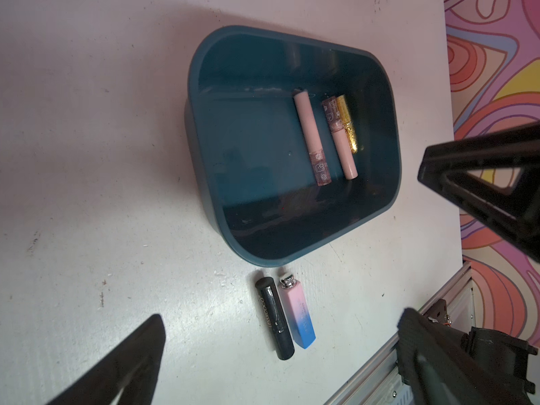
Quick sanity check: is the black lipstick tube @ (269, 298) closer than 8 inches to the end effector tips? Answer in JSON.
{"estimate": true}
